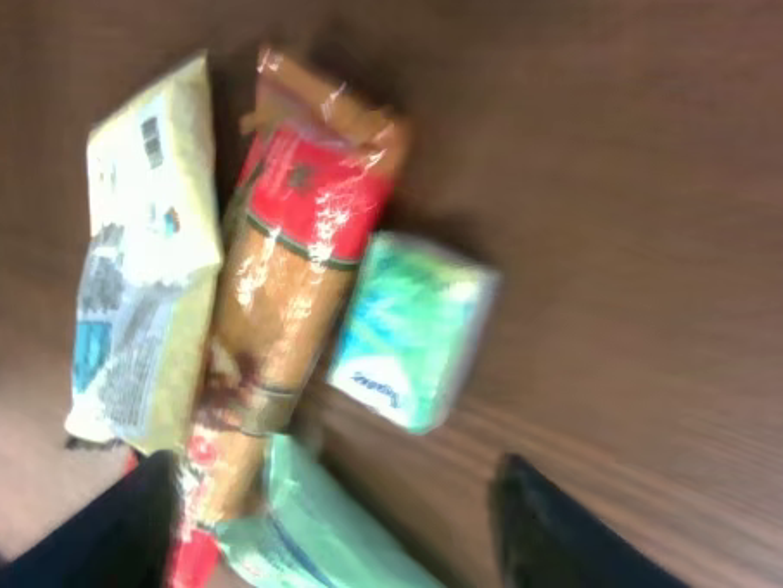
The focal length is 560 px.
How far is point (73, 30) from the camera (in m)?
0.39
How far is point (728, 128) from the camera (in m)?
0.19
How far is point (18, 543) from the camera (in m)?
0.51
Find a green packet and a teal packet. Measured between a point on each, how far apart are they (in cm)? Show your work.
Green packet: pixel (313, 543), depth ≈ 26.5 cm
Teal packet: pixel (426, 291), depth ≈ 22.5 cm
Difference across the image ≈ 12.9 cm
Depth difference = 26.5 - 22.5 = 4.0 cm
Straight-line distance = sqrt(difference across the image^2 + depth difference^2) = sqrt(12.9^2 + 4.0^2) = 13.5 cm
